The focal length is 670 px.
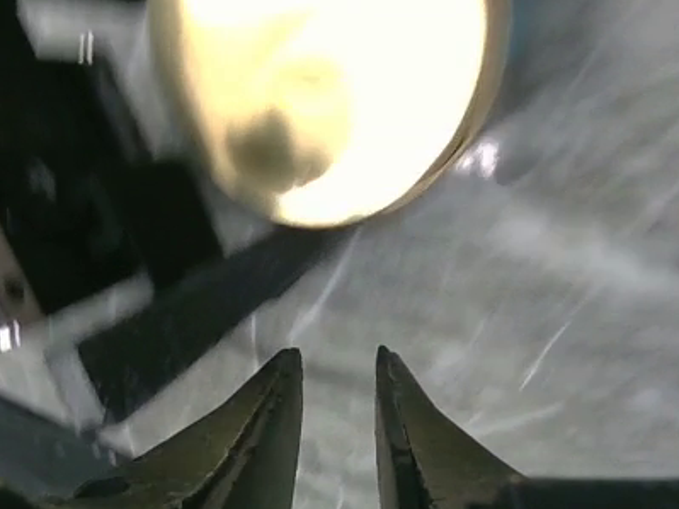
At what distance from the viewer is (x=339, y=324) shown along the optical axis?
0.256 metres

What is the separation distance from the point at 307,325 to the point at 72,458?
7.61 inches

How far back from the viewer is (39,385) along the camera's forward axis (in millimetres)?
363

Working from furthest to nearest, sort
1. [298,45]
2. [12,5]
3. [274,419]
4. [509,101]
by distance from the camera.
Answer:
[509,101]
[12,5]
[298,45]
[274,419]

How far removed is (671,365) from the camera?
0.666 ft

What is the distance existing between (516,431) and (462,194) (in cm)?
8.9

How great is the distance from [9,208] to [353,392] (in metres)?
0.148

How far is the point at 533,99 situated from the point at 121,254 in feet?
0.413

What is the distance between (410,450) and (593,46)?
0.456ft

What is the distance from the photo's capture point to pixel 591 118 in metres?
0.189

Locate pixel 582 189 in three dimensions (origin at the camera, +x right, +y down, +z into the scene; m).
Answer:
(0.072, -0.019, 0.197)

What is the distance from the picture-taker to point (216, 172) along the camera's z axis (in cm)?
16.8

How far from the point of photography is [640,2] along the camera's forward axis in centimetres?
17.4

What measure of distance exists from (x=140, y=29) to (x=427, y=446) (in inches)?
8.26

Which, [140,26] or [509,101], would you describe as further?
[140,26]

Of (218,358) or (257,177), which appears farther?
(218,358)

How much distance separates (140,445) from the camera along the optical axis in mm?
343

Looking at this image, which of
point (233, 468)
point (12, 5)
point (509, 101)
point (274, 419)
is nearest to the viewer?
point (233, 468)

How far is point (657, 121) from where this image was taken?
7.15 inches

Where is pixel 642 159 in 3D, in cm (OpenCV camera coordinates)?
(8.5, -2.7, 18.7)

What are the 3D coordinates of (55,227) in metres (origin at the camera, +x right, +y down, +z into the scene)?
(-0.074, -0.007, 0.177)

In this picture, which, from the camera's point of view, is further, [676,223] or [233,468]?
[676,223]

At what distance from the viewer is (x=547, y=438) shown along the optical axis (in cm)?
23.2
